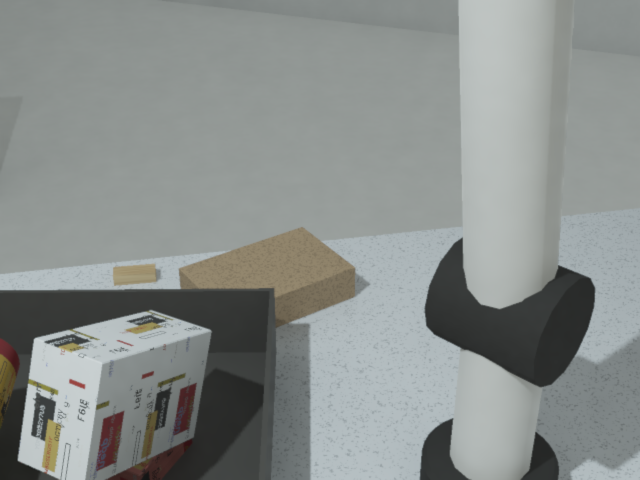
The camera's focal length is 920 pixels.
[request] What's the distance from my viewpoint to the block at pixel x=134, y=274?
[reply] approximately 39.2 inches
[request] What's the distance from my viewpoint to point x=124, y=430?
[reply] approximately 25.9 inches
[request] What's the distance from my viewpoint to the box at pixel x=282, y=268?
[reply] approximately 37.7 inches
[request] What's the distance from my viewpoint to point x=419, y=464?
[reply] approximately 30.3 inches
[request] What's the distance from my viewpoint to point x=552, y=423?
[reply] approximately 32.0 inches
